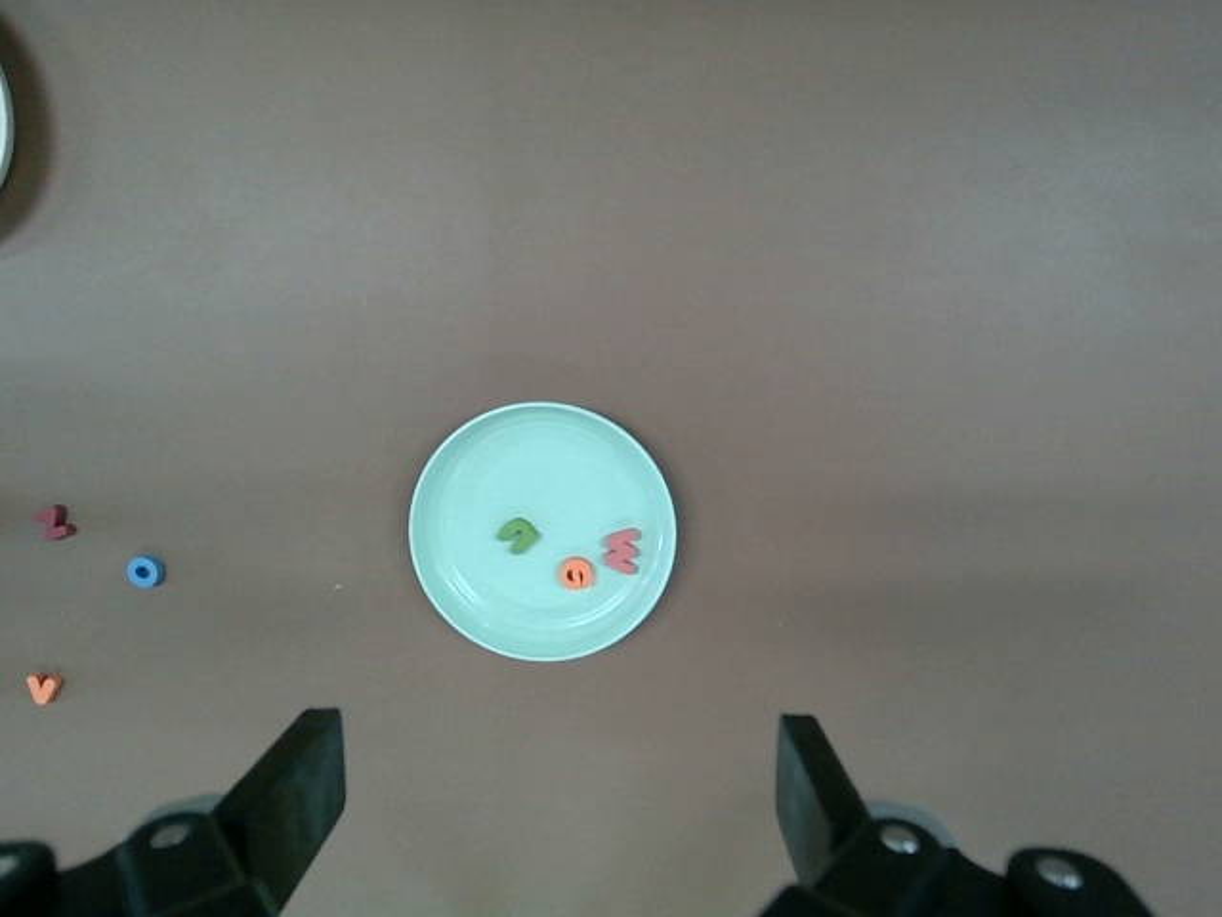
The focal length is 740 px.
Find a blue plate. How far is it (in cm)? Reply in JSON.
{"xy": [558, 472], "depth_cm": 55.9}
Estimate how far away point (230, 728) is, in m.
0.608
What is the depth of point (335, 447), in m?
0.564
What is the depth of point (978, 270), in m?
0.529
